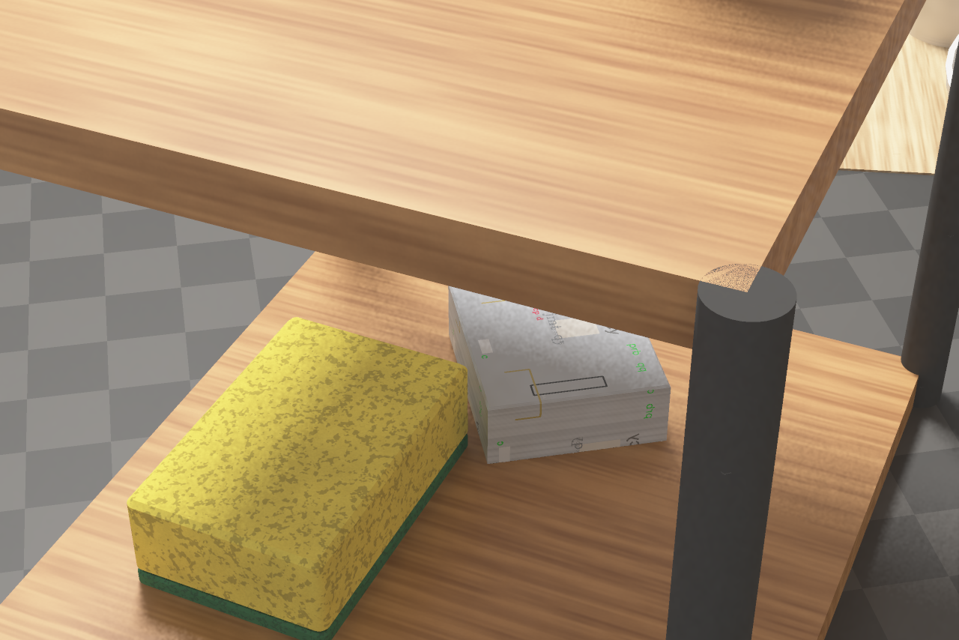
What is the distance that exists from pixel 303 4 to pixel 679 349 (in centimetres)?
33.2

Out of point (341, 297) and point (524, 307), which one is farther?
point (341, 297)

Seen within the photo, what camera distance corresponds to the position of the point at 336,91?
38.7 cm

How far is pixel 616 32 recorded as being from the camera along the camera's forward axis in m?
0.408

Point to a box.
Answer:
(554, 381)

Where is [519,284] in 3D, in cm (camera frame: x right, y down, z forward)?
(0.8, -0.7, 34.9)

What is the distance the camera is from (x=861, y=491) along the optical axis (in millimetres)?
649

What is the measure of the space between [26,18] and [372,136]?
98 millimetres

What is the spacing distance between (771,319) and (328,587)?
0.288 metres

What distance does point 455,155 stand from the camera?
0.366 m

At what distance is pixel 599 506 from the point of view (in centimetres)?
64.3

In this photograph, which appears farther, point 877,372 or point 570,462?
point 877,372

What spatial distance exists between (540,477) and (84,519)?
16.5cm

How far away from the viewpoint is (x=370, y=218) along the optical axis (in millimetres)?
355

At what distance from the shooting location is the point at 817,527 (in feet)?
2.081

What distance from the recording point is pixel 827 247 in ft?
2.629

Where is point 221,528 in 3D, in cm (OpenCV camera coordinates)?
(-8.4, 6.8, 57.9)

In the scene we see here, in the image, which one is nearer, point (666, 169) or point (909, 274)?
point (666, 169)
